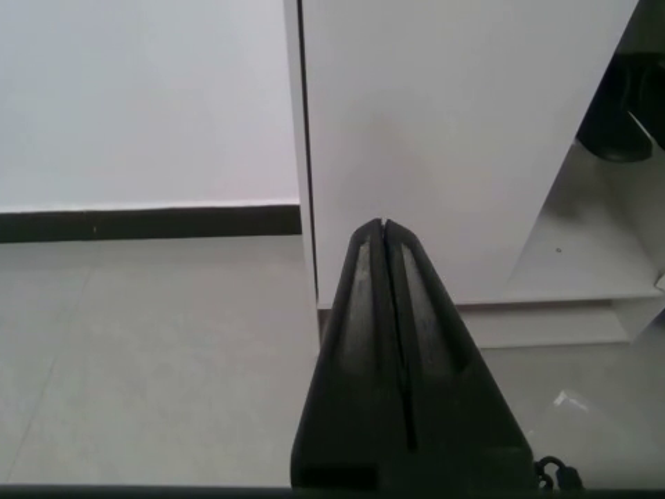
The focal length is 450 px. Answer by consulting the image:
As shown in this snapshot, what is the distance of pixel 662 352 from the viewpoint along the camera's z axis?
60.2 cm

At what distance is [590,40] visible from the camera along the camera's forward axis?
293mm

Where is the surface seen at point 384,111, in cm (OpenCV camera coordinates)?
(3.7, -9.9, 32.5)

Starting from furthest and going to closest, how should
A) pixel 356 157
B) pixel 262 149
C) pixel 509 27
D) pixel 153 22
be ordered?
1. pixel 262 149
2. pixel 153 22
3. pixel 356 157
4. pixel 509 27

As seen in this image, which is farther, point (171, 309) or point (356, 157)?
point (171, 309)

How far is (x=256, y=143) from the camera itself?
0.611m

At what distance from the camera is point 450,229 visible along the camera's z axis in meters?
0.417

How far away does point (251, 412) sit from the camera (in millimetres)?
554

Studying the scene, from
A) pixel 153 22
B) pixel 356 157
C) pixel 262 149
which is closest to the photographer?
pixel 356 157

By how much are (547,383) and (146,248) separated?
611mm

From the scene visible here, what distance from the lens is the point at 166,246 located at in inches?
27.93

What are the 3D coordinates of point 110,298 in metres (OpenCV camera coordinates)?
(-0.318, 0.071, 0.652)

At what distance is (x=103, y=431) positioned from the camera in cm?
54.0

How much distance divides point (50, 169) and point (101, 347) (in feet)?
0.831

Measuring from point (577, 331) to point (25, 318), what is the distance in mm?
766

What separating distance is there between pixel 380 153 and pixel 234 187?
0.360 m

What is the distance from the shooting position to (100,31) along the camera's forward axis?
1.653 feet

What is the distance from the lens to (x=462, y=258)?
44.8 cm

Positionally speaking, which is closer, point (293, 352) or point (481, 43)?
point (481, 43)

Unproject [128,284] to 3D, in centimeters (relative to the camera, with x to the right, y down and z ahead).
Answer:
(-29.9, 5.2, 66.6)

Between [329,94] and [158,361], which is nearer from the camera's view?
[329,94]

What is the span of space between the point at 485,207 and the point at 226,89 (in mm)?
346

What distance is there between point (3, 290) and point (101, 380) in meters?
0.227
